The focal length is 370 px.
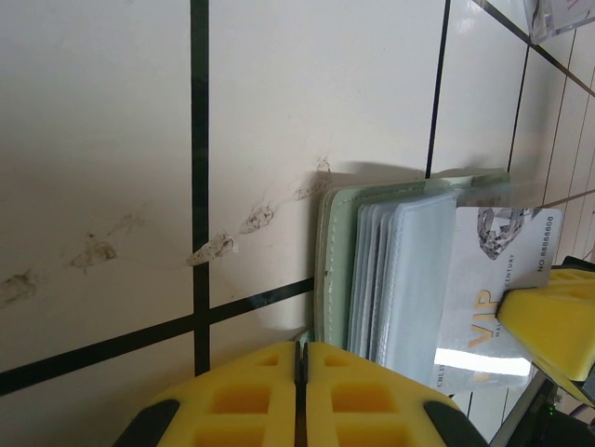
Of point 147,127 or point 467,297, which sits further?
point 467,297

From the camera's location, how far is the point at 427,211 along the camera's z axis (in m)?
0.121

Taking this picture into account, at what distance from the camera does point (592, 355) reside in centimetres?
14.3

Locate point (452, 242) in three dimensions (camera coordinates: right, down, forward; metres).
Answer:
(0.062, 0.007, 0.146)

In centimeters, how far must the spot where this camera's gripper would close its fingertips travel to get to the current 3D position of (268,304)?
1.6

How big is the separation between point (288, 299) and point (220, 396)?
0.036 metres

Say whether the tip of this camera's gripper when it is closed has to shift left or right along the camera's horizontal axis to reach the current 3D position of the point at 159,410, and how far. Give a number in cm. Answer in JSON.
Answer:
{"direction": "left", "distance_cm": 2.4}

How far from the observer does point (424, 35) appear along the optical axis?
0.409 feet

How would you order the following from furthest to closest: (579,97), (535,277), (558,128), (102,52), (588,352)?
1. (579,97)
2. (558,128)
3. (535,277)
4. (588,352)
5. (102,52)

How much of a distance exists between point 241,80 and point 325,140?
30 millimetres

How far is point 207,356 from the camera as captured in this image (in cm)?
8.5

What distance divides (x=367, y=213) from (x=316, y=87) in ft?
0.122

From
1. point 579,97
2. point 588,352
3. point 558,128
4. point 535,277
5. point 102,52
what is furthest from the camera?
point 579,97

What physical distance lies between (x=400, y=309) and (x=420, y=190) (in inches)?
1.78

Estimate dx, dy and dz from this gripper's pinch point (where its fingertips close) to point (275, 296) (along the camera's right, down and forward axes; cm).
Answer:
(-0.7, -1.5, 0.4)

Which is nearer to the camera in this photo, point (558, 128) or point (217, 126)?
point (217, 126)

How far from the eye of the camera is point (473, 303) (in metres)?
0.161

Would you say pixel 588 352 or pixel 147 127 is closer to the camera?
pixel 147 127

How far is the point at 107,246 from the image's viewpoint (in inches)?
2.57

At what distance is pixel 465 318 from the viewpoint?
162 mm

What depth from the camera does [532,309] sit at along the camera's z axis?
0.156 metres

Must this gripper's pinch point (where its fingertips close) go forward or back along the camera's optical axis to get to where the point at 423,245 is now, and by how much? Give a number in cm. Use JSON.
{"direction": "forward", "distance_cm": 2.8}

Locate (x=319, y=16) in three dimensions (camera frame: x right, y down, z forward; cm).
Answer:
(0.6, -5.2, 9.0)

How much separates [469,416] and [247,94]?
0.880 ft

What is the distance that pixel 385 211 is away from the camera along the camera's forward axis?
0.348 feet

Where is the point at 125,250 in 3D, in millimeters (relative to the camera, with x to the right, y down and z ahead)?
(-32, 5, 68)
